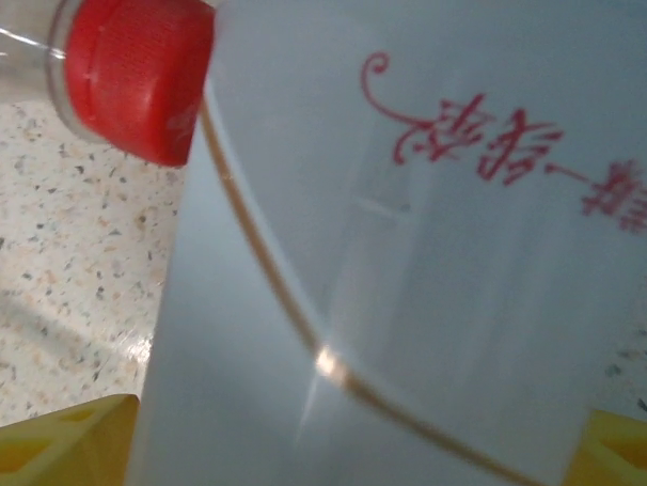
From the end effector fingertips to the pale bottle at (397, 268) it is six centimetres.
